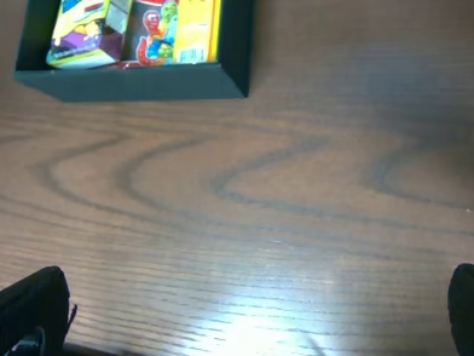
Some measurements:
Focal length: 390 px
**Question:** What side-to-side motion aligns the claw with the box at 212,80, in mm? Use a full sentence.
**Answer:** Measured sideways from the fingers, the position of the box at 212,80 is 37 mm to the left.

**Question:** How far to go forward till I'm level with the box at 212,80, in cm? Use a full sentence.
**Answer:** Projected onto the approach axis, the distance from the fingertips to the box at 212,80 comes to 26.1 cm.

